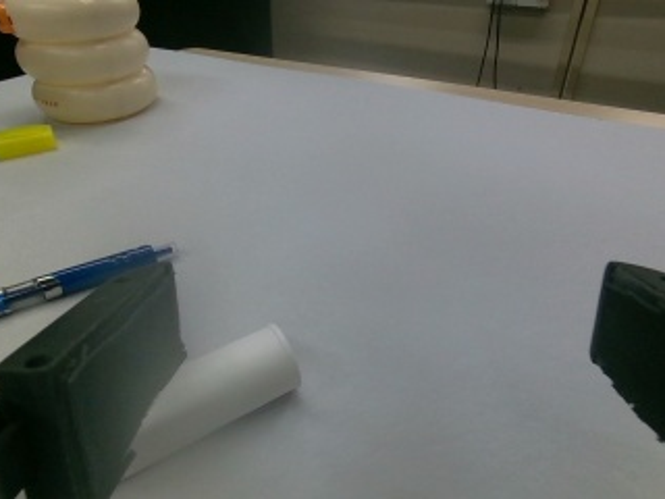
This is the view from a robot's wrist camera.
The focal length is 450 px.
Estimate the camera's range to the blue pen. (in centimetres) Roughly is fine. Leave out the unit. 21
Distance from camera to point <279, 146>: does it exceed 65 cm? no
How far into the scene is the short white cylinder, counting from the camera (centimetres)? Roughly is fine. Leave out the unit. 14
